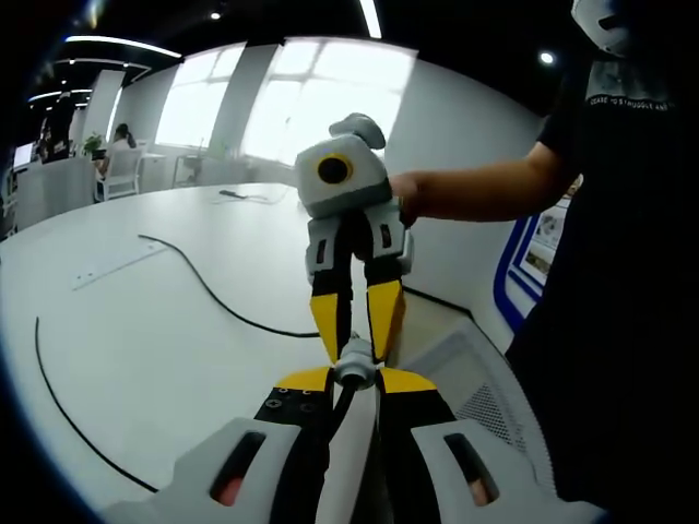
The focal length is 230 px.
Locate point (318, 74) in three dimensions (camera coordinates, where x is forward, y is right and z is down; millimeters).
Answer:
(2127, -438, -2353)

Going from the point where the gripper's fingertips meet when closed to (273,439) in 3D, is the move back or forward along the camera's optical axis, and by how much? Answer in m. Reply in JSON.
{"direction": "back", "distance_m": 0.065}

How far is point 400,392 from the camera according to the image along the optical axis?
0.266 feet

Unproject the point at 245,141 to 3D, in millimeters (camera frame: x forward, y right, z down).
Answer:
(2536, -1455, -1652)

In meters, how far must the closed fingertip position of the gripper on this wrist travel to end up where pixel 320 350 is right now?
0.267

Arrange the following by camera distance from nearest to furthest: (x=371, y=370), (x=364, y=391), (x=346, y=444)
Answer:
(x=371, y=370)
(x=346, y=444)
(x=364, y=391)

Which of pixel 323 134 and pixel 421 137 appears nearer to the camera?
pixel 421 137

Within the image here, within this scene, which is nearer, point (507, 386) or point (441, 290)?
point (507, 386)

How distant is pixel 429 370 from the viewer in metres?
0.296

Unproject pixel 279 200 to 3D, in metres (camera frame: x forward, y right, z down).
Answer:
(1.326, -0.457, -0.393)

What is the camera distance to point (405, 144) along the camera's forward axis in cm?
214.3

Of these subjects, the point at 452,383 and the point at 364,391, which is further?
the point at 364,391

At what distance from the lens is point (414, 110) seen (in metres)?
2.003

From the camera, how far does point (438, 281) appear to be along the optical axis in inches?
95.74

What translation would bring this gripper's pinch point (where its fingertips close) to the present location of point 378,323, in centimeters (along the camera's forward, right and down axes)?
(2.0, 1.1, -2.3)

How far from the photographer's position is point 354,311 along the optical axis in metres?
0.504

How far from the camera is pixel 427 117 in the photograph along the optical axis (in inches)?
78.36

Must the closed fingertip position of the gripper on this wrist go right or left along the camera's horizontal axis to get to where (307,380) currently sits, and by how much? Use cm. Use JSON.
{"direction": "left", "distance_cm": 2.4}

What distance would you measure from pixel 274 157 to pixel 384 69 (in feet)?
5.738

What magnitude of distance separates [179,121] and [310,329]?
4645 millimetres

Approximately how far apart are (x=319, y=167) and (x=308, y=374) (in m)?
0.144

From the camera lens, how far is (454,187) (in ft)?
0.889

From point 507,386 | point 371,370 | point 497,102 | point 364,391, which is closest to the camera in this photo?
point 371,370

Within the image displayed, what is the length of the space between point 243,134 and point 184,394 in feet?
10.644

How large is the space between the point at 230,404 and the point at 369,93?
2832 mm

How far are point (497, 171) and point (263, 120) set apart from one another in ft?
10.329

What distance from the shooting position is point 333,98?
2.195 m
